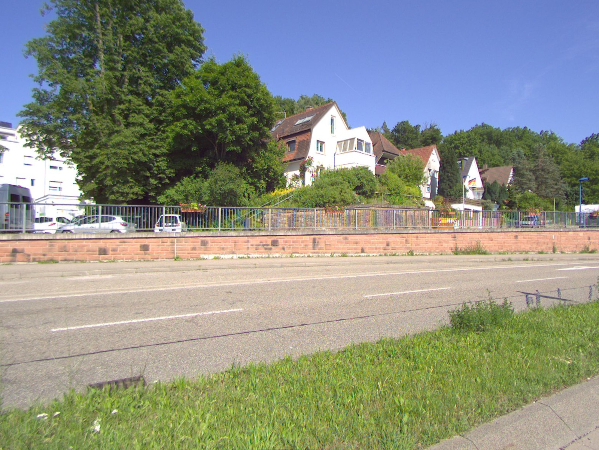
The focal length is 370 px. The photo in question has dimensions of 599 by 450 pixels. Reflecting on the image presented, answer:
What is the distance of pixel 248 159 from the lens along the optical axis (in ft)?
98.7

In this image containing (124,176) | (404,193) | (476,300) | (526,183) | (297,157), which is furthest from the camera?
(526,183)

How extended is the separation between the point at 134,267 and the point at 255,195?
1953 centimetres

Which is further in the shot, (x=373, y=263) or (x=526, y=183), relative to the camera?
(x=526, y=183)

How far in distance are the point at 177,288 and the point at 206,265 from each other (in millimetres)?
3904

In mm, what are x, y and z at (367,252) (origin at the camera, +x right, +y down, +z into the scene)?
(3381, 1354, 18595)

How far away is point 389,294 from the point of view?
8259 mm

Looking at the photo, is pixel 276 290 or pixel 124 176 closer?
pixel 276 290

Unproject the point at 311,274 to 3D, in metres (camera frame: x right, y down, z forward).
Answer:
(0.37, 1.47, 11.45)

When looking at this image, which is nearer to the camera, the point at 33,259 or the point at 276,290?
the point at 276,290

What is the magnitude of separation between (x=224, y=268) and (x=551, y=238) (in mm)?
22114

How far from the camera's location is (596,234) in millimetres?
26854

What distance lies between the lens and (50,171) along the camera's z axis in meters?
48.1

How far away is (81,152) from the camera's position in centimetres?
2688

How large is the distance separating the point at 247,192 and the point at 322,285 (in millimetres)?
19282

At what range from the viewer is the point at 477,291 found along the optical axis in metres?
8.69

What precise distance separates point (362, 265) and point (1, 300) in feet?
35.0

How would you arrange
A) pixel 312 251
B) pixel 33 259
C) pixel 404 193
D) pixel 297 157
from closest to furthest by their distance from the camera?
pixel 33 259 → pixel 312 251 → pixel 404 193 → pixel 297 157

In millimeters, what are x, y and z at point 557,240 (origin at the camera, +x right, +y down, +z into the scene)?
(16762, 999, 24469)

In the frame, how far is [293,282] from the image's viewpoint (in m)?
9.62

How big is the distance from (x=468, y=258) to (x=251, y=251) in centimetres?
1005

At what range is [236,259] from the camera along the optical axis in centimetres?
1393

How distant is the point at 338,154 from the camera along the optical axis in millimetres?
36389
